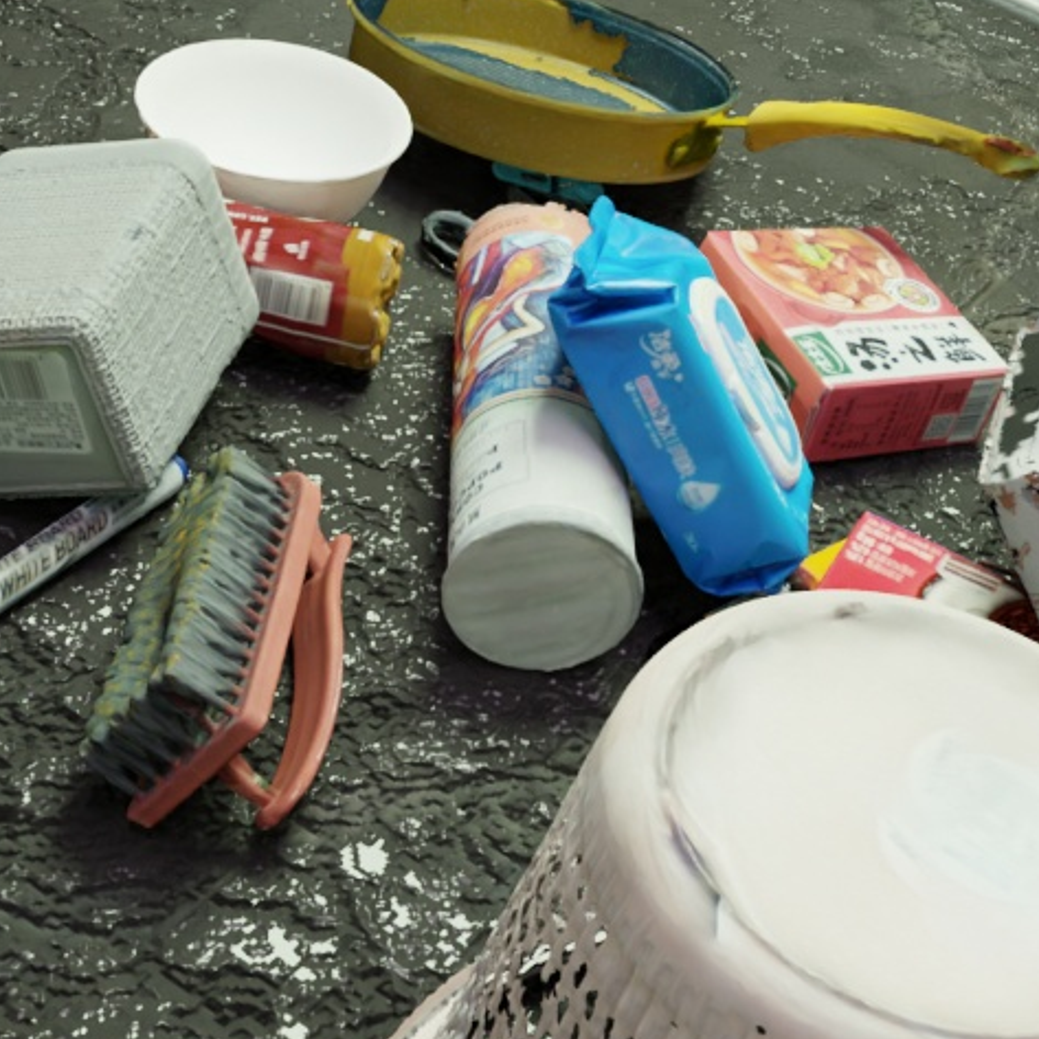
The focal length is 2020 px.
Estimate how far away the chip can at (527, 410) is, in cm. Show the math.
Opposite edges: (542, 204), (542, 672)
Physical size across the line of sight ≈ 18.3 cm
Apparent size = 672 - 204 = 468 px
Depth = focal length · physical size / apparent size = 2020 · 18.3 / 468 = 79.0 cm
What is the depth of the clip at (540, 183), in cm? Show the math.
Opposite edges: (491, 172), (604, 195)
Physical size across the line of sight ≈ 5.5 cm
Apparent size = √((604 - 491)² + (195 - 172)²) = 115 px
Depth = focal length · physical size / apparent size = 2020 · 5.5 / 115 = 96.6 cm
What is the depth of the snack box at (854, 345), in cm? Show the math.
Opposite edges: (704, 238), (975, 442)
Physical size across the line of sight ≈ 15.1 cm
Apparent size = √((975 - 704)² + (442 - 238)²) = 339 px
Depth = focal length · physical size / apparent size = 2020 · 15.1 / 339 = 90.0 cm
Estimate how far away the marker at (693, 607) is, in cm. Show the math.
Opposite edges: (651, 610), (844, 535)
Physical size across the line of sight ≈ 8.0 cm
Apparent size = √((844 - 651)² + (610 - 535)²) = 207 px
Depth = focal length · physical size / apparent size = 2020 · 8.0 / 207 = 78.1 cm
